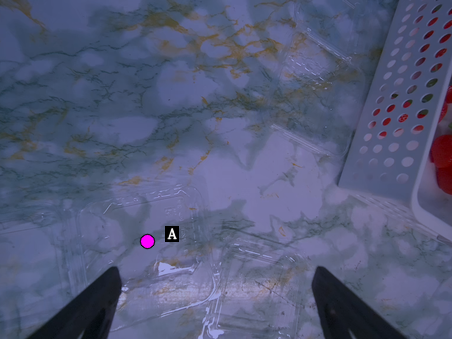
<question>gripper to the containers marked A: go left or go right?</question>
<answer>Relative to the end effector, the containers marked A falls on the left.</answer>
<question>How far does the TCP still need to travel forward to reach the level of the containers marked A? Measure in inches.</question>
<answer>The forward offset of the containers marked A from the gripper's fingertips along the gripper's axis is 3.0 inches.</answer>
